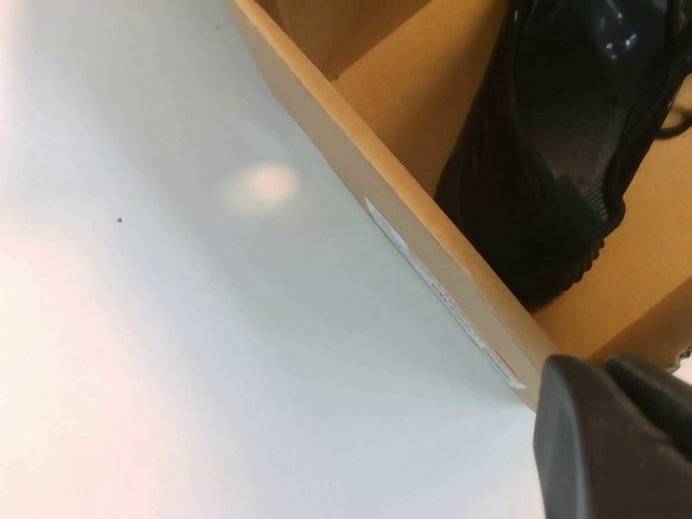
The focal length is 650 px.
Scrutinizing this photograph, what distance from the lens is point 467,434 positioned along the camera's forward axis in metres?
0.339

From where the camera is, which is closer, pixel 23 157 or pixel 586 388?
pixel 586 388

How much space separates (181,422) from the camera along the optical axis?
362 millimetres

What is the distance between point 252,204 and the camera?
0.378 metres

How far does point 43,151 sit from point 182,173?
90mm

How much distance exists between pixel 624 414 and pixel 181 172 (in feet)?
1.099

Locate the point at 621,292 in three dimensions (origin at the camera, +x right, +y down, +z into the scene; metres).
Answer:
(0.141, 0.009, 0.335)

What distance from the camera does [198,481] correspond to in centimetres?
35.5

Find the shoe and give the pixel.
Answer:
(540,163)

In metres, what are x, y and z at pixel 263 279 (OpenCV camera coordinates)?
(-0.044, 0.003, 0.369)

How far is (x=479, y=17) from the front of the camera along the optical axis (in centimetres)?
37.0

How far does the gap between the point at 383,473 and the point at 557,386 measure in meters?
0.254

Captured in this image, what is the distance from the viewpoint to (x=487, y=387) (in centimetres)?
34.2

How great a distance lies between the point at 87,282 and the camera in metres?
0.383

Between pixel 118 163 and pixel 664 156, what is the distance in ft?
1.001

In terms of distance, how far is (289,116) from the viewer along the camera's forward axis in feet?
1.252
